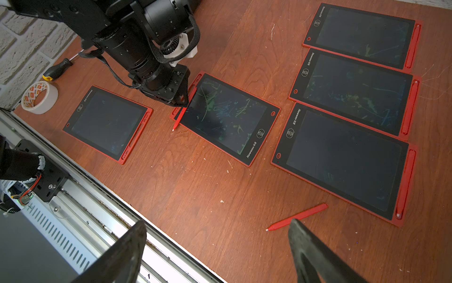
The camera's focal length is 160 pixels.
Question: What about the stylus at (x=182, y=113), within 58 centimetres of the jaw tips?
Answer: Yep.

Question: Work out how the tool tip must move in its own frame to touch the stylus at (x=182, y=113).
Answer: 9.2 centimetres left, 2.7 centimetres down, 29.6 centimetres forward.

